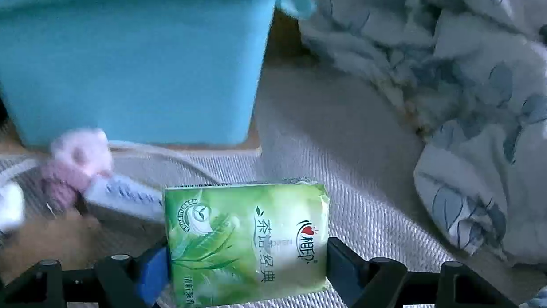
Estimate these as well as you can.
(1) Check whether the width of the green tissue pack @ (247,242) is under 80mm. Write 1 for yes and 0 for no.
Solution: 1
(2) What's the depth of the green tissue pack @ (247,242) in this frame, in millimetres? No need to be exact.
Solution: 125
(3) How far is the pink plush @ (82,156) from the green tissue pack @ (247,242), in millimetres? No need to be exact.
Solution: 147
